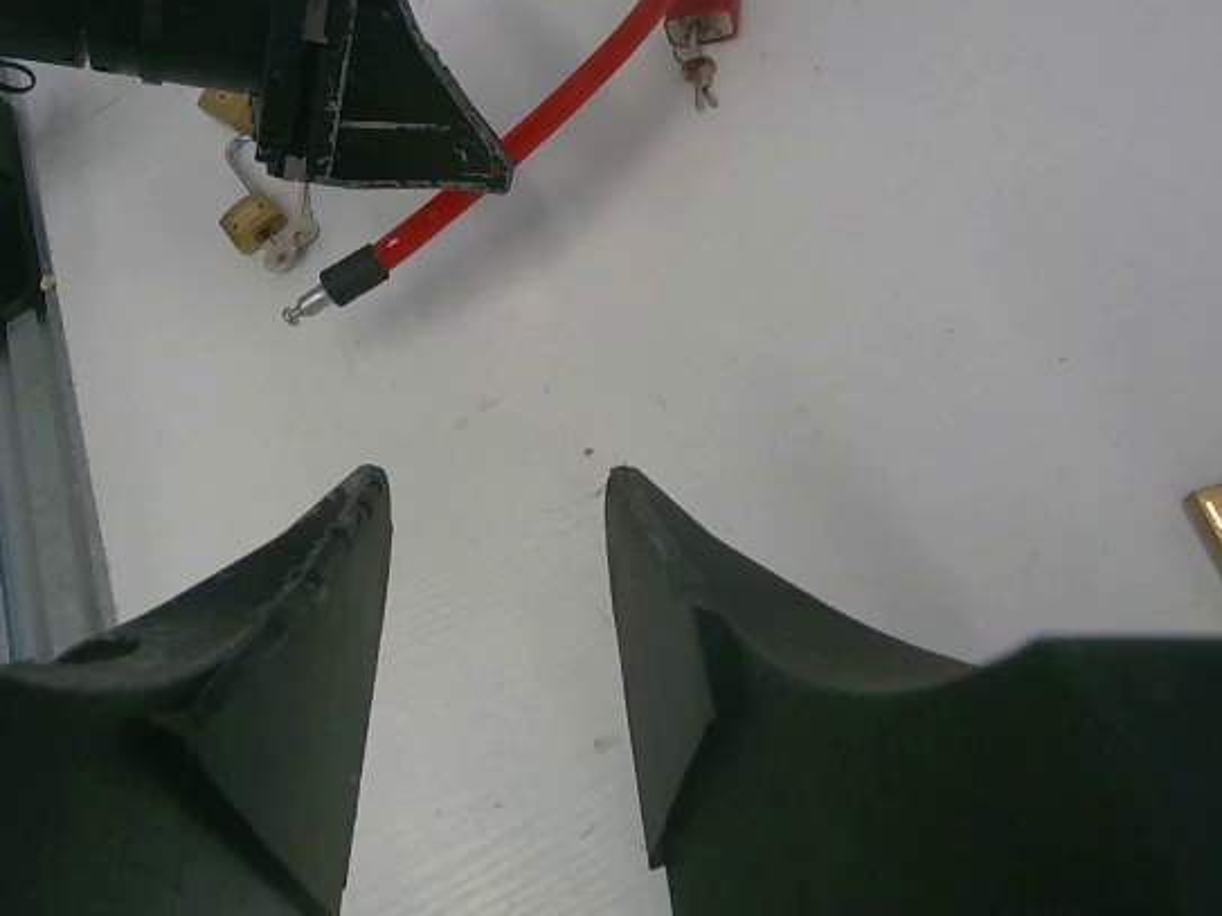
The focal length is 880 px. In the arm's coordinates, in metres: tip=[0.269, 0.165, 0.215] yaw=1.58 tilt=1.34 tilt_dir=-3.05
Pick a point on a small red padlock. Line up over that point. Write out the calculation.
Small red padlock: pixel (707, 10)
Where the gripper would land: (681, 654)
Offset right in the picture ≈ 0.039 m
Offset up in the picture ≈ 0.290 m
Picture right, in the arm's axes = (cos(yaw), sin(yaw)) = (cos(1.58), sin(1.58)) = (-0.009, 1.000)
Picture up, in the arm's axes = (-sin(yaw), cos(yaw)) = (-1.000, -0.009)
Move = offset right × picture right + offset up × picture up = 0.039 × (-0.009, 1.000) + 0.290 × (-1.000, -0.009) = (-0.290, 0.036) m
Goal = tip + move = (0.269, 0.165) + (-0.290, 0.036) = (-0.021, 0.201) m
Distance to move = √((-0.290)² + 0.036²) = 0.292 m
Lined up already (within 0.02 m)? 0.292 ≥ 0.02, so no
